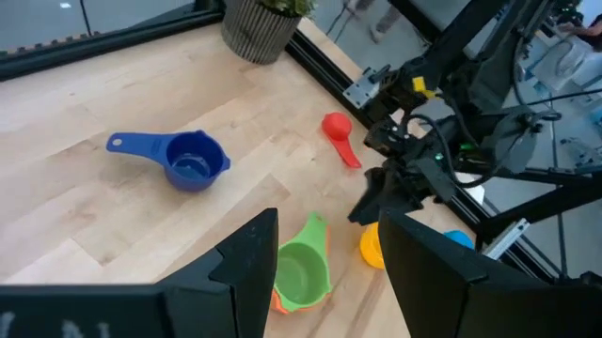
The surface at column 332, row 187 lies at roughly 0.545 metres from the camera.
The camera sees the surface at column 158, row 262 at a depth of 0.353 metres.
Seen from the camera, of the surface at column 135, row 26 and the surface at column 125, row 210 the further one is the surface at column 135, row 26.
Looking at the surface at column 435, row 226 and the surface at column 415, row 320, the one further back is the surface at column 435, row 226.
Looking through the camera, the surface at column 509, row 218 is about 0.627 metres away.
As the crow flies, the surface at column 332, row 187 to the surface at column 135, row 26 is 0.421 metres.
